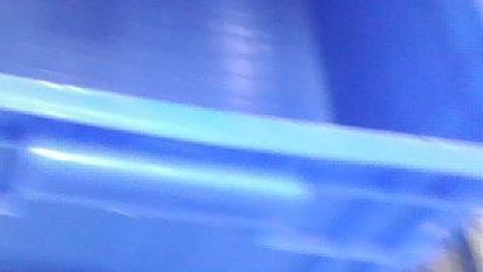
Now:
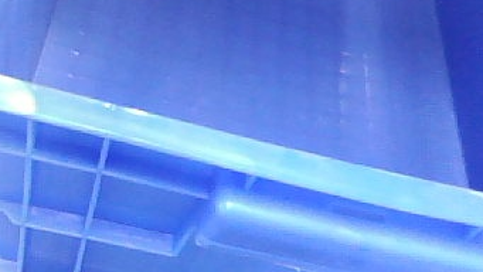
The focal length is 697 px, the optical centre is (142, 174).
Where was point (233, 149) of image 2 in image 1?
[36, 95]
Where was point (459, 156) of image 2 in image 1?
[325, 96]
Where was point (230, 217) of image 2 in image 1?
[47, 166]
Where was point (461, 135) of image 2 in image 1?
[323, 79]
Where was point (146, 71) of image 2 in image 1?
[8, 38]
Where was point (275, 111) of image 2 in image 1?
[141, 69]
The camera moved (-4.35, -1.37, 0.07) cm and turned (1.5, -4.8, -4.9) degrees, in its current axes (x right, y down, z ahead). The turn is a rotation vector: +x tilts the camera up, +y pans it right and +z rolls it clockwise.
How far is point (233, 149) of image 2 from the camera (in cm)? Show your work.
Same point in image 1: (36, 95)
Lens distortion: small
Corrected for the turn = (36, 95) rotated by (-1.5, 4.8, 4.9) degrees = (102, 108)
Shift in x = 102 − 233 = -131 px
Pixels from centre = 102 − 142 = -40 px
Depth = (focal length × move right − pixels from centre × move ahead) / shift = (697 × (-4.35) − (-40) × 0.07) / (-131) = (-3031.95 − (-2.8)) / (-131) = -3029.15 / (-131) = 23.1 cm
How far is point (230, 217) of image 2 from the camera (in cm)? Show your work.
Same point in image 1: (47, 166)
Lens distortion: small
Corrected for the turn = (47, 166) rotated by (-1.5, 4.8, 4.9) degrees = (106, 179)
Shift in x = 106 − 230 = -124 px
Pixels from centre = 106 − 142 = -36 px
Depth = (focal length × move right − pixels from centre × move ahead) / shift = (697 × (-4.35) − (-36) × 0.07) / (-124) = (-3031.95 − (-2.52)) / (-124) = -3029.43 / (-124) = 24.4 cm
